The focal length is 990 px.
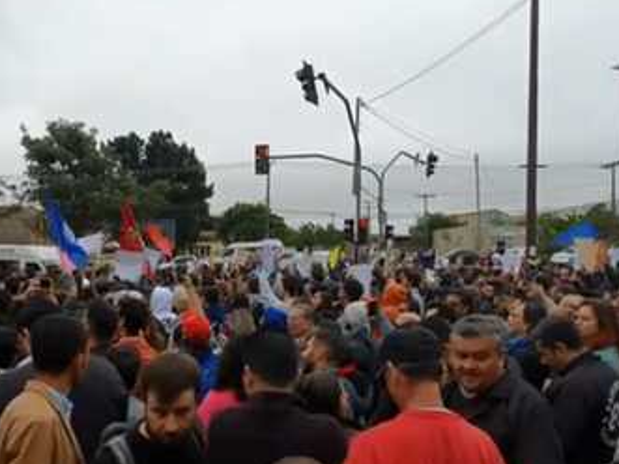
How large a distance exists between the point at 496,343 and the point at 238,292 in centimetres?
931

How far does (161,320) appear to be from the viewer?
10.5m

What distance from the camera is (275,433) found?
11.8 feet

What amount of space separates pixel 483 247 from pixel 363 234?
60.5 ft

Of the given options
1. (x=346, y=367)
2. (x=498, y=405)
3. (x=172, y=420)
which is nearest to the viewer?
(x=172, y=420)

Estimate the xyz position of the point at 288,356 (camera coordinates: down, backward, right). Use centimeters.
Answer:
(47, -368, -8)

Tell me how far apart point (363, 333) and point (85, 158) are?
46.6 metres

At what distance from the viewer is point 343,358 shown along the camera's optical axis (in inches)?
238

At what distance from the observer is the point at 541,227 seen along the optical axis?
6819 cm

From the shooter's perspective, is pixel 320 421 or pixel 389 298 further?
pixel 389 298

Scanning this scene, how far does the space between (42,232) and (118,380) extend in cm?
4763

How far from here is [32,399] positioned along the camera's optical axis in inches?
144

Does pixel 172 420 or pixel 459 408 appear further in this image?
pixel 459 408

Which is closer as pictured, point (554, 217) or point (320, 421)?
point (320, 421)

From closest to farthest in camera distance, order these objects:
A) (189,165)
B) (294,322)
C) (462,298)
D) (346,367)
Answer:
(346,367) → (294,322) → (462,298) → (189,165)

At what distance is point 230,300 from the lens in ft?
43.5

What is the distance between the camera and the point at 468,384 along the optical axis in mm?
4646

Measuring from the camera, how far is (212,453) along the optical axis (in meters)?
3.59

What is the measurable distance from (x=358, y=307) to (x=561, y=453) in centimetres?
482

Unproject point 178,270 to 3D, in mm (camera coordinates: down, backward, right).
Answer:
(895, -22840, -3053)

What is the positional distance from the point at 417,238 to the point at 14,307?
7143 centimetres

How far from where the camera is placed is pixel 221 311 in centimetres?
1216

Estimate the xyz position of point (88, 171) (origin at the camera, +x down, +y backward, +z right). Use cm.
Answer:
(-329, -5313, -1198)
